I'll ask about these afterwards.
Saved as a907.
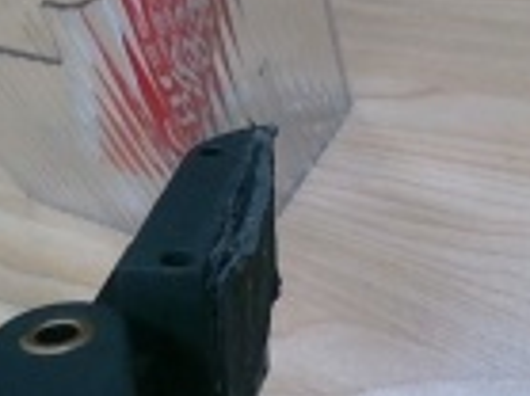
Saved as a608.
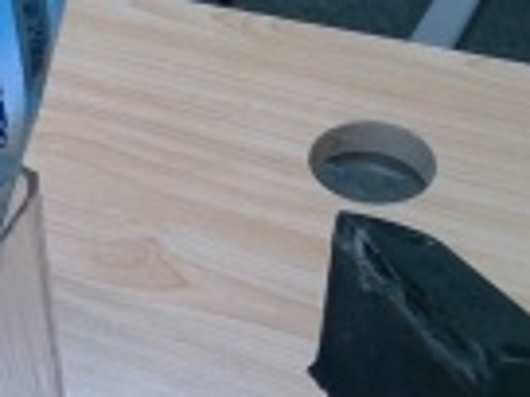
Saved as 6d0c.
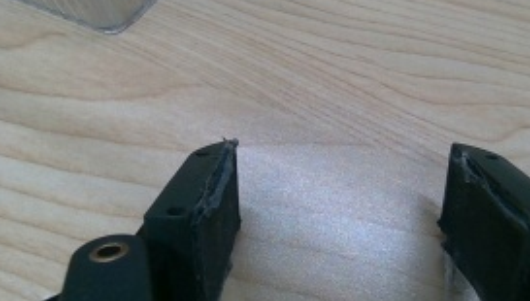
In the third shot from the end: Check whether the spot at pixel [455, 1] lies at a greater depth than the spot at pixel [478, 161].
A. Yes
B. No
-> A
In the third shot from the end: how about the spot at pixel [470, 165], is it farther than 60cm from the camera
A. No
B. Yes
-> A
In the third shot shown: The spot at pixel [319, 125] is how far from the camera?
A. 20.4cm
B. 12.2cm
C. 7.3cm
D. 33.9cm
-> B
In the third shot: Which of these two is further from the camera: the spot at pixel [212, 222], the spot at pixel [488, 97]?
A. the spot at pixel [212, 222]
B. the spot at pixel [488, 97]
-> B
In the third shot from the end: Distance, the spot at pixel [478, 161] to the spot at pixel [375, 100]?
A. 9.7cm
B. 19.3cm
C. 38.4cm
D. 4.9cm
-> D
